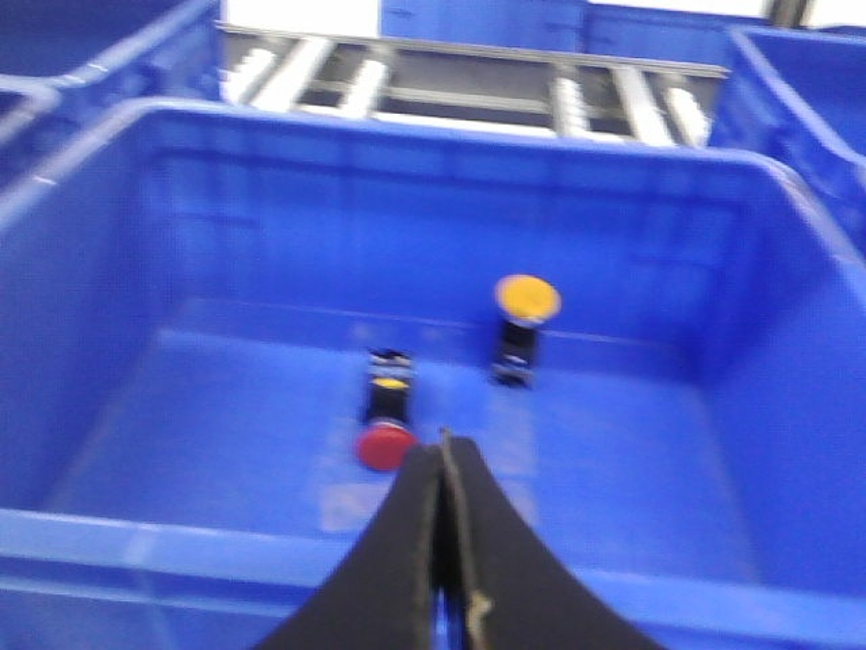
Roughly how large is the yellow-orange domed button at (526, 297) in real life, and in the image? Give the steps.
True span ≈ 4.1 cm
Edge pixels: (496, 292), (560, 304)
Span in pixels = √((560 − 496)² + (304 − 292)²) = 65 px
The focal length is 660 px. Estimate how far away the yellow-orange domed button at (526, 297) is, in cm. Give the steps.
Distance = focal length × true span ÷ span in pixels = 660 × 4.1 ÷ 65 = 41.6 cm
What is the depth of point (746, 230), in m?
0.422
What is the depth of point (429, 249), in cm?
46.7
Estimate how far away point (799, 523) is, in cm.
33.3
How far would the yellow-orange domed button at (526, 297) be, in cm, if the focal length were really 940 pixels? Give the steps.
Distance = focal length × true span ÷ span in pixels = 940 × 4.1 ÷ 65 = 59.3 cm
